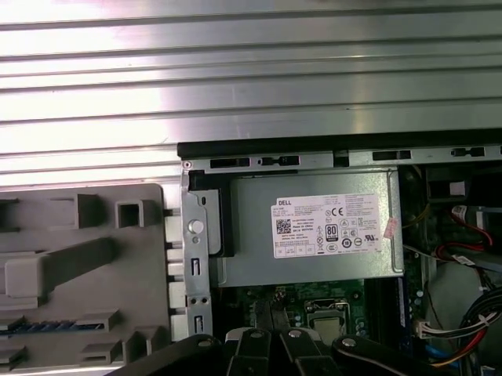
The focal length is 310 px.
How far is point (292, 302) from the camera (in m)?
0.36
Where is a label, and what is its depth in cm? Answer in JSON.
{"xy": [333, 223], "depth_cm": 22.1}
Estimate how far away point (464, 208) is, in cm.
30.4
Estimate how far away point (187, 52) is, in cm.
38.3
